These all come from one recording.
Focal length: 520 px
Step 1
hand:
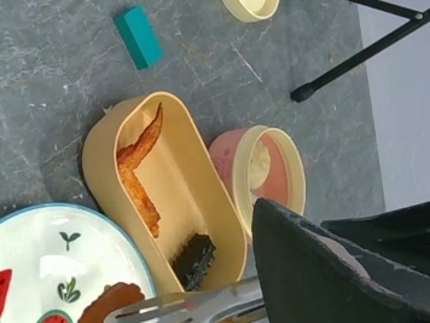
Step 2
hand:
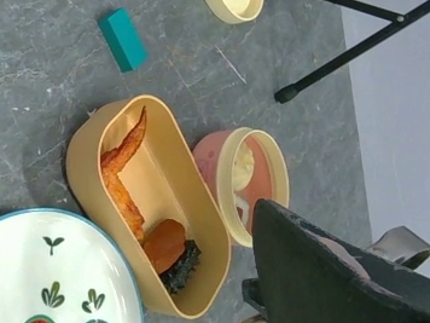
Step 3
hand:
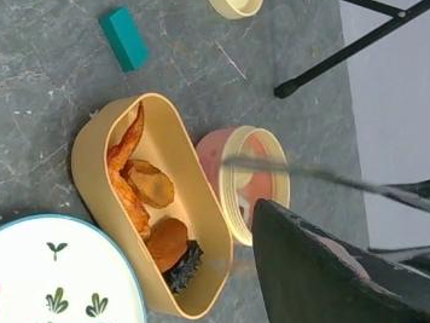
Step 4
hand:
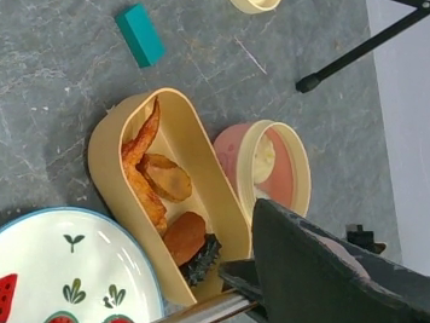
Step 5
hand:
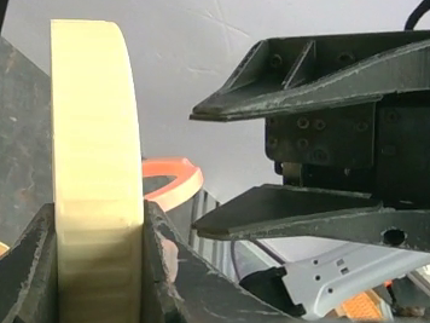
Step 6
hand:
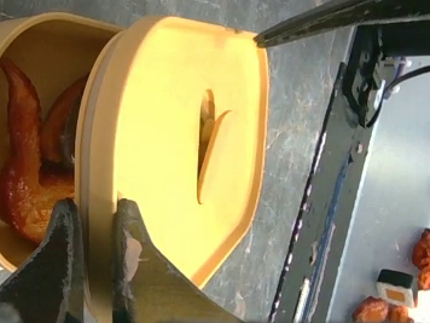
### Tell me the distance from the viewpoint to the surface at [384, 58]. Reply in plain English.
61cm or so.

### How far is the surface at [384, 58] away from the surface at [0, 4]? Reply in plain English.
Estimated: 49cm.

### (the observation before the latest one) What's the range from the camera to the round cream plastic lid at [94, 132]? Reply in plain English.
Maybe 12cm.

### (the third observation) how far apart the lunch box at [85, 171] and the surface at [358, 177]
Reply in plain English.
About 64cm apart.

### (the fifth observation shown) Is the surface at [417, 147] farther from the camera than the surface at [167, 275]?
Yep.

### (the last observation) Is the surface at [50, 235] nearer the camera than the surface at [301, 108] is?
Yep.

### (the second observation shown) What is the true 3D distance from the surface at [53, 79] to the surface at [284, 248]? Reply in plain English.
Looks like 30cm.

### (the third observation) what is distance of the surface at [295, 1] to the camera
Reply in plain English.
I'd estimate 75cm.

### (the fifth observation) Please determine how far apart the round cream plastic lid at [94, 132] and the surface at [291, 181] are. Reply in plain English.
16cm or so.

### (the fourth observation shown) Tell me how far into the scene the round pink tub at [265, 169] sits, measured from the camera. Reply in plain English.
Depth: 54cm.

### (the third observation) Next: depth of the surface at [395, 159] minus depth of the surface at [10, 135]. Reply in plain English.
It's 60cm deeper.

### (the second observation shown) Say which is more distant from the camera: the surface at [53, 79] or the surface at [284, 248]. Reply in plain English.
Farther: the surface at [53, 79]

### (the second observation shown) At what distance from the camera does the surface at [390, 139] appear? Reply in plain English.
That's 93cm.

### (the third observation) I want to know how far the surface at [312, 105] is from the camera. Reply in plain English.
Close to 78cm.

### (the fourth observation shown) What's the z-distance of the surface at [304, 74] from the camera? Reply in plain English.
About 70cm.

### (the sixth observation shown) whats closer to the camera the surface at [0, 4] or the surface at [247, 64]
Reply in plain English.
It looks like the surface at [0, 4] is nearer.

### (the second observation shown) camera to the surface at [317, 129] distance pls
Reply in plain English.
The surface at [317, 129] sits about 79cm away.

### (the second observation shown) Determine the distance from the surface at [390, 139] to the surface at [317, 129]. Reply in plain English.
Somewhere around 20cm.

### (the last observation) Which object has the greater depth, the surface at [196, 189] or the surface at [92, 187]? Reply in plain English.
The surface at [196, 189] is further.

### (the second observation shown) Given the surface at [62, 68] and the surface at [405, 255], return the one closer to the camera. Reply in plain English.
That's the surface at [405, 255].

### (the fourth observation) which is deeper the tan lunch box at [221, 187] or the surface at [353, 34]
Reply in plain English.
I'd go with the surface at [353, 34].

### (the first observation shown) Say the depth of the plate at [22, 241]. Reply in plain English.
Depth: 33cm.

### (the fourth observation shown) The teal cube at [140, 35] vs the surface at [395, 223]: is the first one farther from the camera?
Nope.

